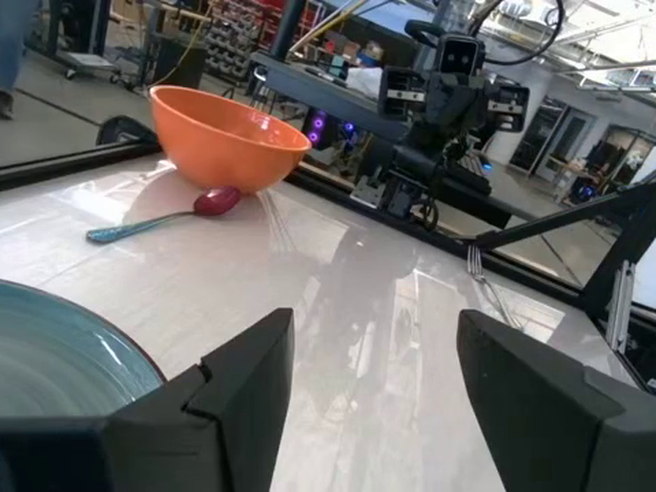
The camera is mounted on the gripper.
### Cutting the print down the middle and keeping only the right piece, would you still have most of the plate at (10, 354)?
no

### Sweeping sideways from the photo's centre, which direction gets you to the spoon at (213, 204) before you hit the edge, left or right?
left

